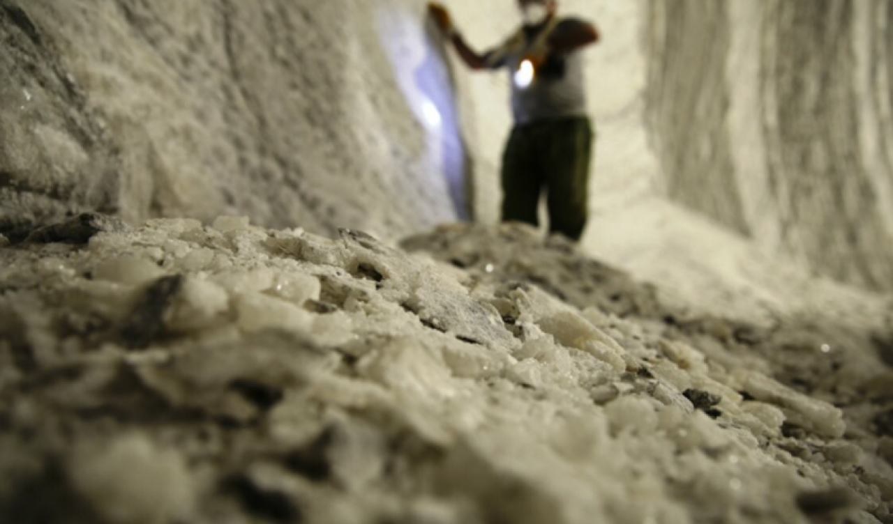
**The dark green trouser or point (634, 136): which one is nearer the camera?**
The dark green trouser

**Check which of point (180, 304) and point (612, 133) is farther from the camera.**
Point (612, 133)

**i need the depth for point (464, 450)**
1.28 m

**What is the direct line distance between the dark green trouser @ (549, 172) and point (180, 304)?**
2.77 m

